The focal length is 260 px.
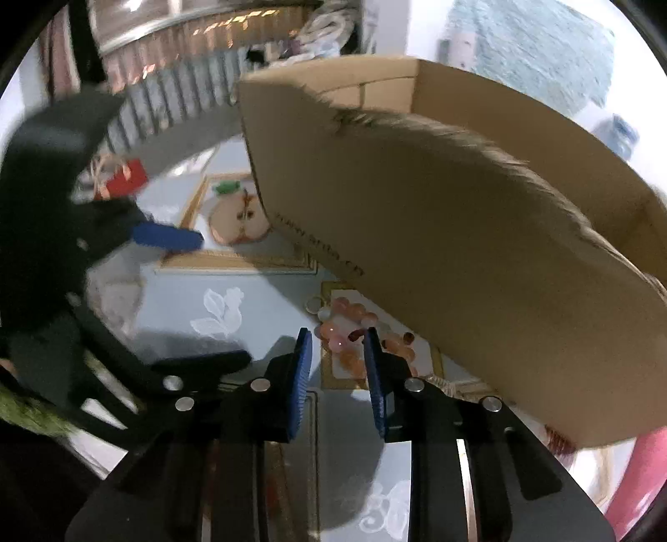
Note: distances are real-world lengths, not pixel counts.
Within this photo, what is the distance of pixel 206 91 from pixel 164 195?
2263mm

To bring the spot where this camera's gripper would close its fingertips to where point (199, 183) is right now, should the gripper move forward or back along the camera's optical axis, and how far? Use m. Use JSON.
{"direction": "forward", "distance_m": 0.059}

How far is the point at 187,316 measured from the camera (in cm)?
12.1

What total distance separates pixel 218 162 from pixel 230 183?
0.048m

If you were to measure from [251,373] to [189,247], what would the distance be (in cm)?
8.5

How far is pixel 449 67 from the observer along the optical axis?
167 mm

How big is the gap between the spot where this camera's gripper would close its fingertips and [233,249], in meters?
0.088

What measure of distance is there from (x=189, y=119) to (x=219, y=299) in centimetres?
238.4

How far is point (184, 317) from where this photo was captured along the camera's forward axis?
121 mm

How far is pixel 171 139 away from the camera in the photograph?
1.479 metres

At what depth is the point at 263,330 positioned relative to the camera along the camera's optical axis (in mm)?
125

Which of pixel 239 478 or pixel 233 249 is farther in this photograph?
pixel 233 249

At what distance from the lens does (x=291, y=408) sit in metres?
0.069

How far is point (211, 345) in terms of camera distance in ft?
0.380

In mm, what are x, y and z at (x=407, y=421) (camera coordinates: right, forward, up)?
(19, 63, -41)

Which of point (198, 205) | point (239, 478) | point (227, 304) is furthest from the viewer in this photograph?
point (198, 205)

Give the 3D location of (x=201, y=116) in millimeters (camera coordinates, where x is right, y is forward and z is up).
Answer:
(-1219, 1700, 1401)

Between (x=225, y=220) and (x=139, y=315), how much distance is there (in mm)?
86

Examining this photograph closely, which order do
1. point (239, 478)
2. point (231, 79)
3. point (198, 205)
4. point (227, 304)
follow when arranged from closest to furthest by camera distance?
1. point (239, 478)
2. point (227, 304)
3. point (198, 205)
4. point (231, 79)

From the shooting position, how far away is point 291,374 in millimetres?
82

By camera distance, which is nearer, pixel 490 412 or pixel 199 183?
pixel 490 412

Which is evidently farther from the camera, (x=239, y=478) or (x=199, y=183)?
(x=199, y=183)

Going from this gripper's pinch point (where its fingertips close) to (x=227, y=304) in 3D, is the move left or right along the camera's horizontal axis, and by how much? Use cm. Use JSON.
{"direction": "left", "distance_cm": 6.2}

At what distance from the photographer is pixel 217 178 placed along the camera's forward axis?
192 mm

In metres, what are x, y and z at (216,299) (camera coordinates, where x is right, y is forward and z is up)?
(-0.068, 0.128, -0.013)

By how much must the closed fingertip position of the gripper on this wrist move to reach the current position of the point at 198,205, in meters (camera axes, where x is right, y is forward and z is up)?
(-0.110, 0.041, 0.090)

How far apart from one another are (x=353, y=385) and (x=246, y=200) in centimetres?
14.3
